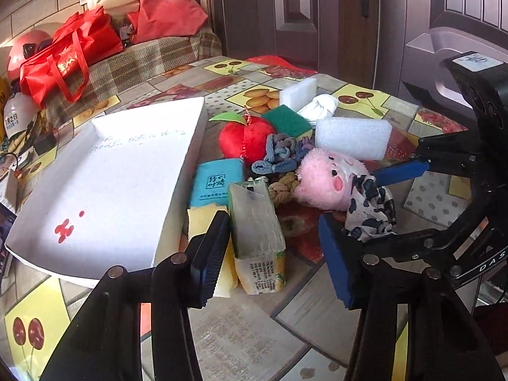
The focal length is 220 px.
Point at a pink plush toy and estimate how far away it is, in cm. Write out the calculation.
Pixel: (325, 173)
Endpoints: (320, 208), (338, 153)
Size in the image = sqrt((338 - 320)**2 + (208 - 153)**2) = 58 px
Physical size ~ 5.2 cm
Distance = focal length * physical size / size in the image = 220 * 5.2 / 58 = 19.7 cm
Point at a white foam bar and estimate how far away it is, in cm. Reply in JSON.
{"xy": [363, 139], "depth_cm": 24.0}
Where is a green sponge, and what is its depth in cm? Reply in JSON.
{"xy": [289, 123], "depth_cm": 27.7}
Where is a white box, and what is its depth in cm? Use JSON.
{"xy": [125, 175], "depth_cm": 25.2}
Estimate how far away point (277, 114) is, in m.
0.290
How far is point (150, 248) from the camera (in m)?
0.172
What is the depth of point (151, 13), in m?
0.568
